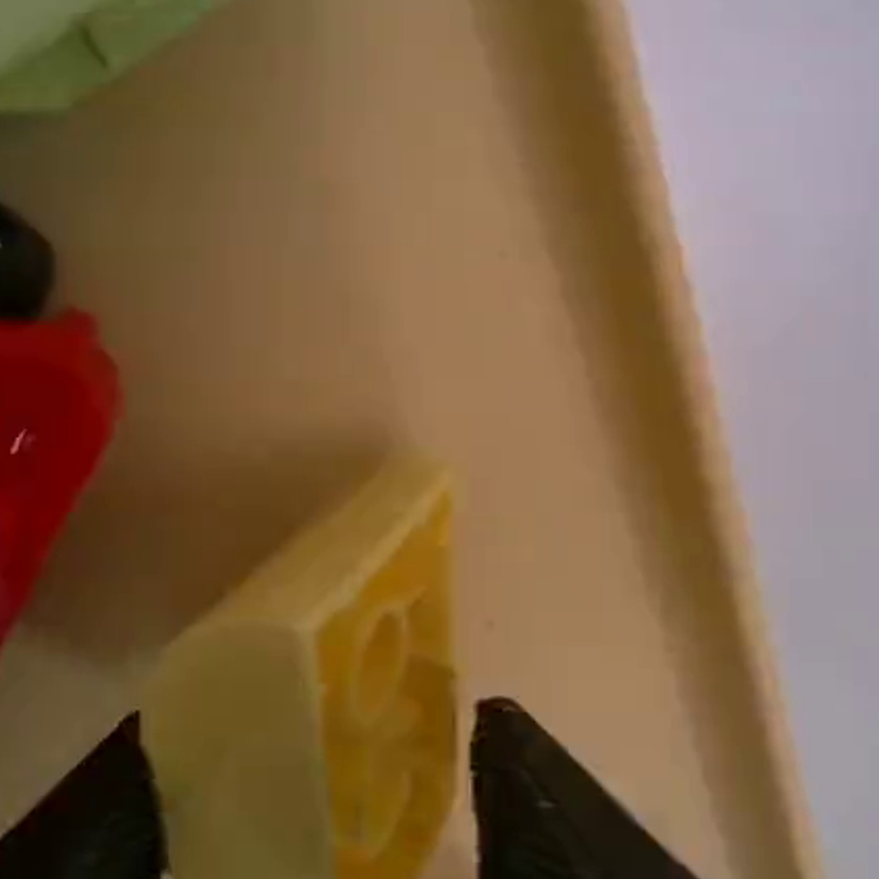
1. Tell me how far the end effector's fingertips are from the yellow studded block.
1.3 inches
